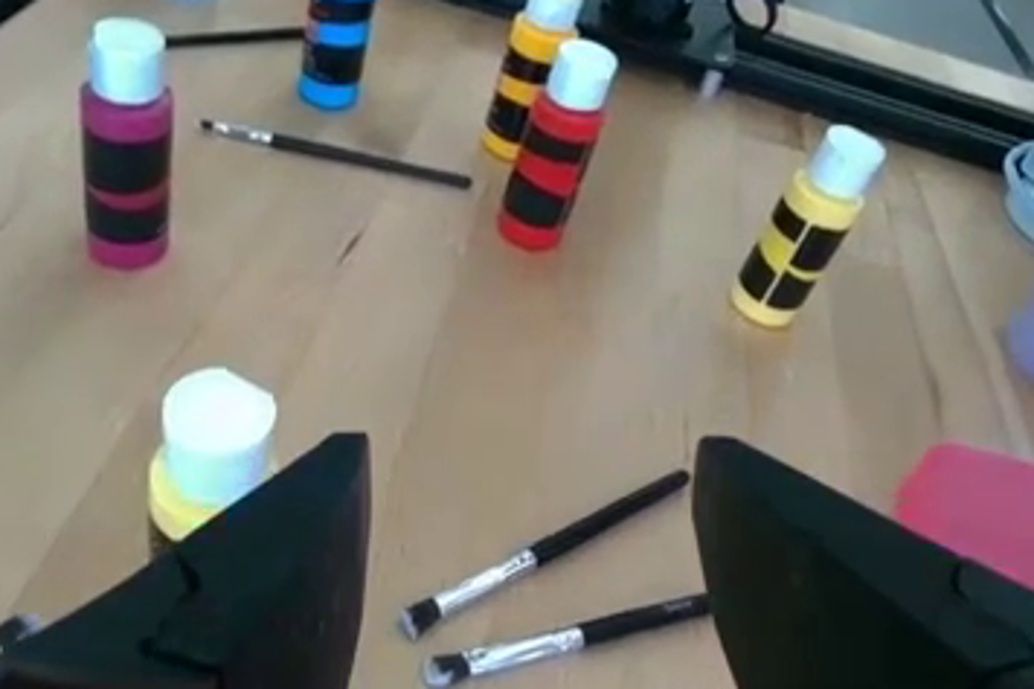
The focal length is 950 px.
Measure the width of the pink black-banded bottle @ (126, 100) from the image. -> 3.1 cm.
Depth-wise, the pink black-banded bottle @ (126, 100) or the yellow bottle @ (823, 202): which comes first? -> The pink black-banded bottle.
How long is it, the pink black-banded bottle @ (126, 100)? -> 10.2 cm.
